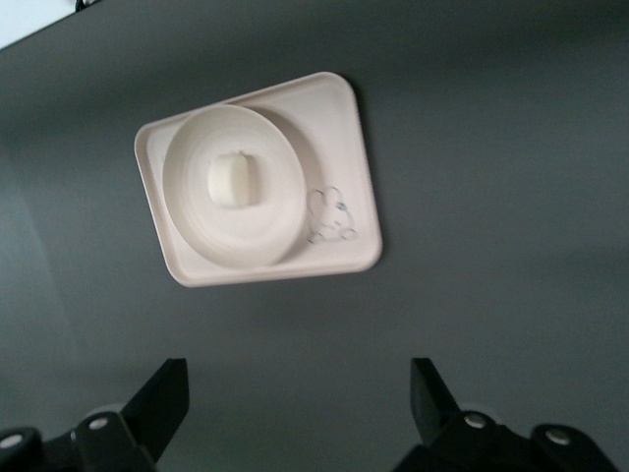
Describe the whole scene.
A pale pinkish tray with a cartoon animal drawn in one corner sits on a plain dark grey surface. On it is a round, shallow dish holding a small whitish object. Two black gripper fingers show at the bottom edge of the view.
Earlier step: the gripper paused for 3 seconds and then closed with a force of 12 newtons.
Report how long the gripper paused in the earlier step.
The gripper paused for 3 seconds.
Does point (510, 89) lie beyond 71 cm of the camera? Write 1 for yes and 0 for no.
0
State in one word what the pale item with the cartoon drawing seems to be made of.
Plastic
From the camera, how far is the tray seen at (346, 162) in cm?
40.9 cm
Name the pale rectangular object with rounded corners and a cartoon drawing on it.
A tray
